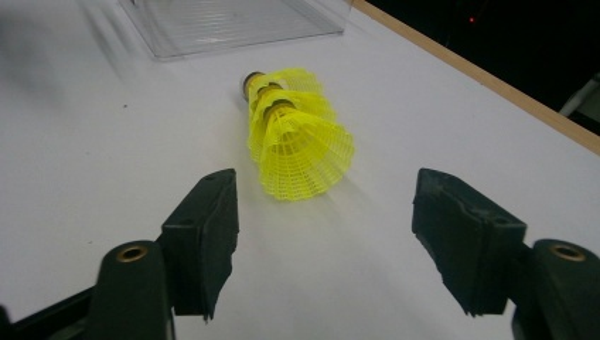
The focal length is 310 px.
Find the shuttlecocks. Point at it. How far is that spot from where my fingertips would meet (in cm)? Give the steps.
Where the fingertips would meet: at (323, 193), depth ≈ 11.2 cm
Shuttlecocks: at (297, 139), depth ≈ 21.8 cm
Forward = object depth - fingertip depth = 21.8 - 11.2 = 10.6 cm
Right of the fingertips ≈ -1.0 cm
Down from the fingertips ≈ -3.0 cm
Total distance = √(forward² + right² + down²) = √(10.6² + (-1.0)² + (-3.0)²) = 11.1 cm
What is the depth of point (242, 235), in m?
0.19
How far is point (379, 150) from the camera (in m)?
0.27
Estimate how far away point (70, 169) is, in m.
0.20
